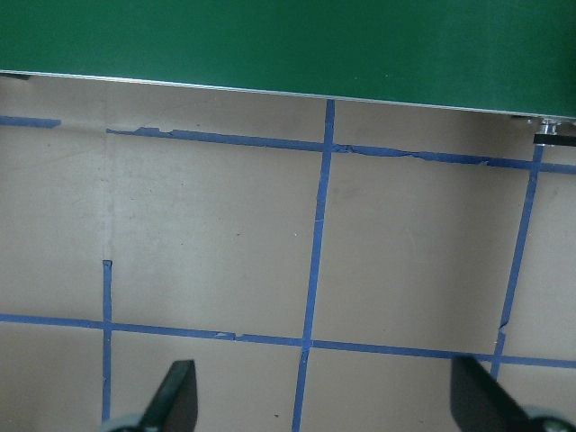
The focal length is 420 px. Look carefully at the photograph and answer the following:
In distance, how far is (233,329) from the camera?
51.6cm

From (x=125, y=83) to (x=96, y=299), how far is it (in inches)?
10.25

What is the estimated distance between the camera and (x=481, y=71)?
0.390 metres

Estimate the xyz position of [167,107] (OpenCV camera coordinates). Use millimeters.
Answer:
(-139, -121, 467)

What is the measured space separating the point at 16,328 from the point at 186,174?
0.294 metres

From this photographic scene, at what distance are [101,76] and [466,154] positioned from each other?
39.2 centimetres

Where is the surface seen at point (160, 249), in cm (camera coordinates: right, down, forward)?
(-15.7, 4.1, 49.8)

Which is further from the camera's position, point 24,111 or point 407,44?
point 24,111

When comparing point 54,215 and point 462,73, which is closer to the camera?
point 462,73

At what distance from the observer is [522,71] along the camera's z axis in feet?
1.280

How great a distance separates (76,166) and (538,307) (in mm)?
578

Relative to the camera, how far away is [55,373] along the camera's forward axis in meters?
0.529

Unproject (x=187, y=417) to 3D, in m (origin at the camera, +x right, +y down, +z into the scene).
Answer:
(-0.033, 0.065, 0.133)

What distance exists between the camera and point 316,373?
1.728 feet

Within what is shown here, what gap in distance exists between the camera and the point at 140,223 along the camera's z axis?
49.2 centimetres

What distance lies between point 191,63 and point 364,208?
24.4 centimetres

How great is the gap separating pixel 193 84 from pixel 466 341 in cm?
43.7

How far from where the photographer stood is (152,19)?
0.381m

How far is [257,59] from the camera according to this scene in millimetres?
386

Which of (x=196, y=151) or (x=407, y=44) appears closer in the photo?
(x=407, y=44)

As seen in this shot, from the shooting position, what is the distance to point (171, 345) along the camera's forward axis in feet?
1.709
